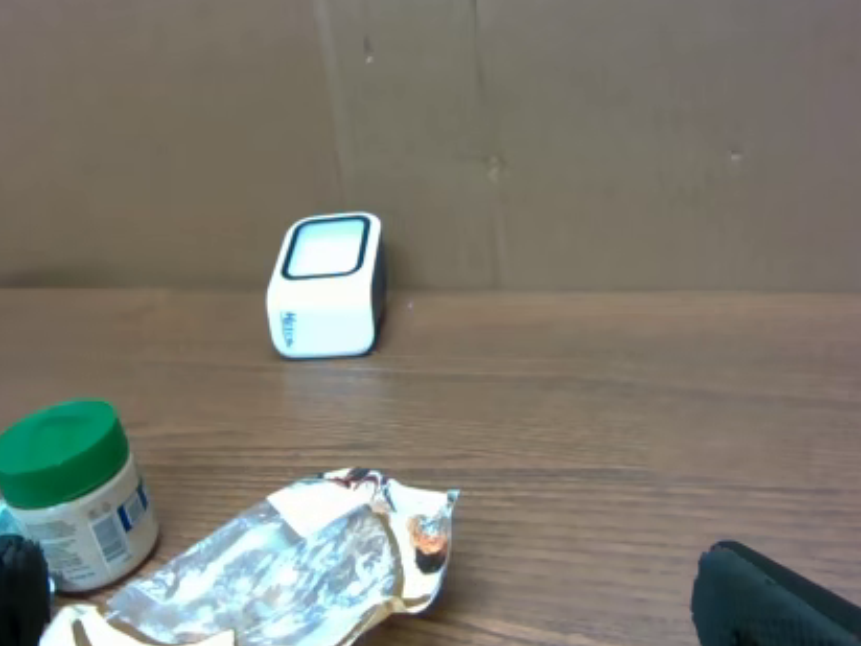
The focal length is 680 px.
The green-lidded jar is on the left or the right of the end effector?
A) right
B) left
B)
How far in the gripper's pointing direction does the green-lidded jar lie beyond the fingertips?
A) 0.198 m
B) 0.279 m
A)
